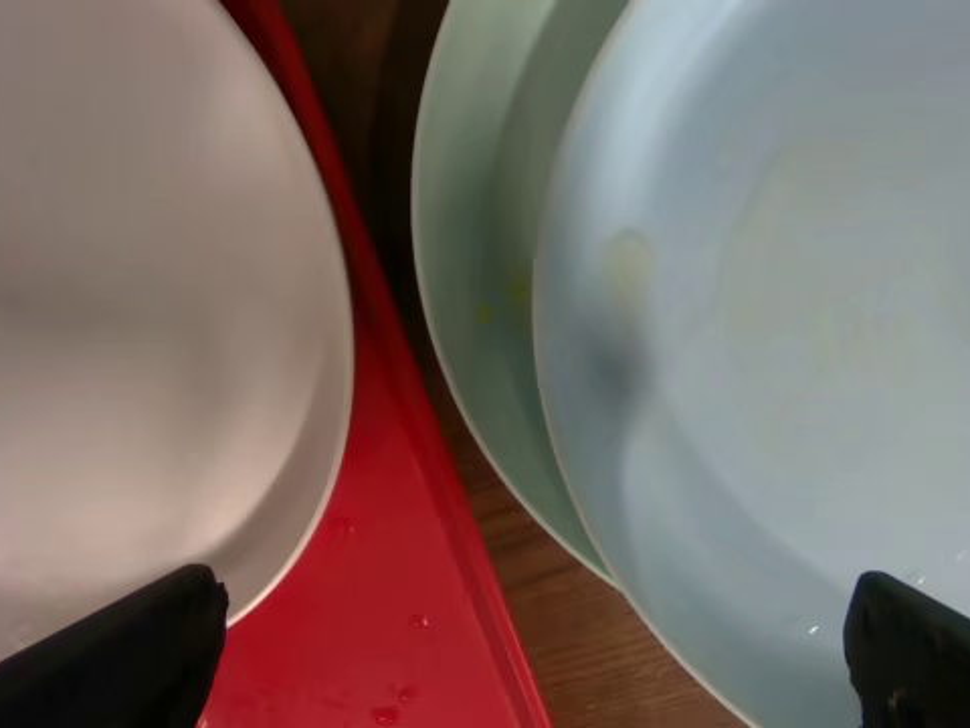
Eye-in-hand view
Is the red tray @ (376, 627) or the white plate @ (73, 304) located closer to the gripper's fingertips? The red tray.
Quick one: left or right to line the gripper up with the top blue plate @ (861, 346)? Right.
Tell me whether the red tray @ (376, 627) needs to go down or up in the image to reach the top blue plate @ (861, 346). Up.
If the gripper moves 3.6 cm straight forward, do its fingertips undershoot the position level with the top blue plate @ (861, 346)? Yes.
